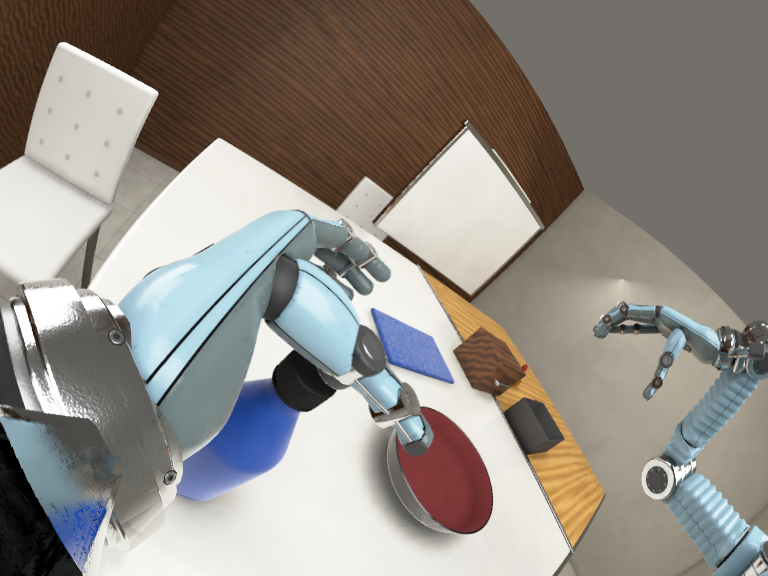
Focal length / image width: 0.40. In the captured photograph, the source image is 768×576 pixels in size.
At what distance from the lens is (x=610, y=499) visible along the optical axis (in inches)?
64.48

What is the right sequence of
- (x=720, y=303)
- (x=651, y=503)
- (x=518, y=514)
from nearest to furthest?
(x=518, y=514) → (x=651, y=503) → (x=720, y=303)

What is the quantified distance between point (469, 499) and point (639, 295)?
292.0cm

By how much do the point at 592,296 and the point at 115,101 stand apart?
141.05 inches

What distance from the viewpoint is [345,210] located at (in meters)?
1.951

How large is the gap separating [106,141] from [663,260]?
151.28 inches

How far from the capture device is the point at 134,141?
1.840ft

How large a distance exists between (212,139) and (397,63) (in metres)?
1.484

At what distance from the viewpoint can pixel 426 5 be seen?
1.549 m

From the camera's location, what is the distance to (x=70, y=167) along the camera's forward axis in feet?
1.620

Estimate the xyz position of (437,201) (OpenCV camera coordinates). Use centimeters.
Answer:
(27.7, -44.7, 151.5)

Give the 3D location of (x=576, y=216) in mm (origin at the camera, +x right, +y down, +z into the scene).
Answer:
(2281, -847, 3040)

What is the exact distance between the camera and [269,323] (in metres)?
0.107

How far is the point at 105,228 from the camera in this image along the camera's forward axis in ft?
3.432

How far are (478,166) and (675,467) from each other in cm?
148.8

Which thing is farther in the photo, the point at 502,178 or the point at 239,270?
the point at 502,178

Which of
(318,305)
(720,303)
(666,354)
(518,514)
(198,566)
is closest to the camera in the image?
(318,305)

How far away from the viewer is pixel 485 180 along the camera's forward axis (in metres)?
1.501

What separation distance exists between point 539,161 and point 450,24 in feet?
5.394

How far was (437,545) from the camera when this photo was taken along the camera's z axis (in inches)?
13.45

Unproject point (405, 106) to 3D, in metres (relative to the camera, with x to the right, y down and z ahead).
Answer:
(0.167, -1.411, 2.073)

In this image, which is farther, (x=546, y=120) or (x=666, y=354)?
(x=546, y=120)

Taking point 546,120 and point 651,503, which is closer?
point 651,503
